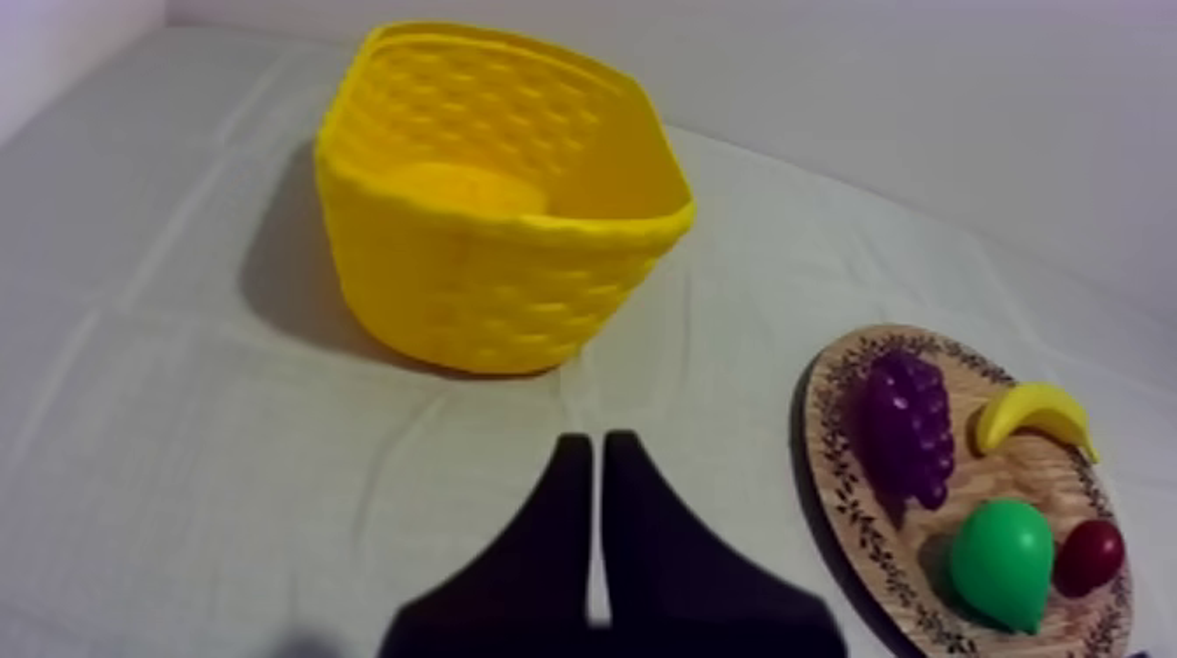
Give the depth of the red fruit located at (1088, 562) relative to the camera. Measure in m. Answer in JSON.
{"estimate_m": 0.347}
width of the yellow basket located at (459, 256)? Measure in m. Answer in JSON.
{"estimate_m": 0.163}
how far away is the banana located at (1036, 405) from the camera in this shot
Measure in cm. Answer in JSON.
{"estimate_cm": 45.2}
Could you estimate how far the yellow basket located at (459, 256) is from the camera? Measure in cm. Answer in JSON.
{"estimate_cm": 28.5}
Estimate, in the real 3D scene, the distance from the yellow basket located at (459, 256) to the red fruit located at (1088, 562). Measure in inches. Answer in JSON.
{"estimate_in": 17.4}
